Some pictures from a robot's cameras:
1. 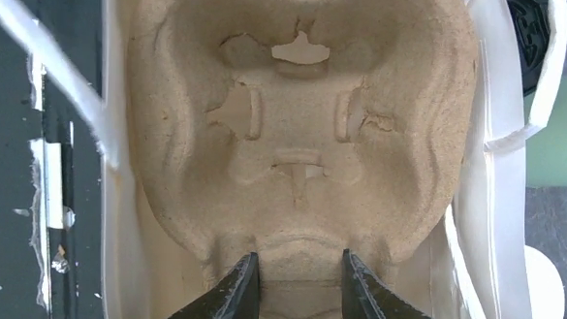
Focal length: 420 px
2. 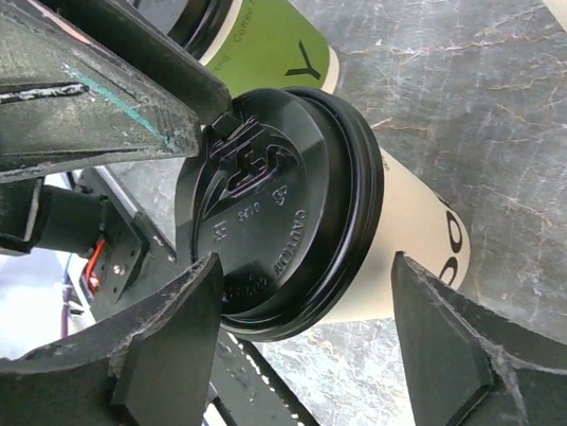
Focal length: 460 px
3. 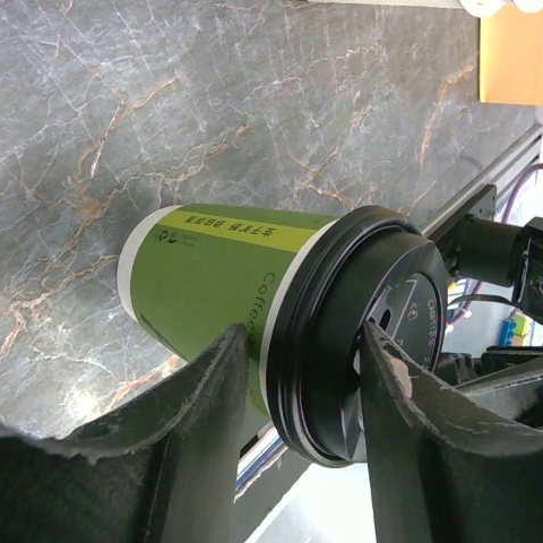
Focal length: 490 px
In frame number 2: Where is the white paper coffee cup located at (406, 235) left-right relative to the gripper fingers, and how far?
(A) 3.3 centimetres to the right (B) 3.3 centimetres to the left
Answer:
(A)
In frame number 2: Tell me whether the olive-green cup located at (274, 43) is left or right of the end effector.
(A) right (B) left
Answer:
(B)
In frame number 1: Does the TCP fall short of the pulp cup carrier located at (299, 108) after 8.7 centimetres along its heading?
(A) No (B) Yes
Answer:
(A)
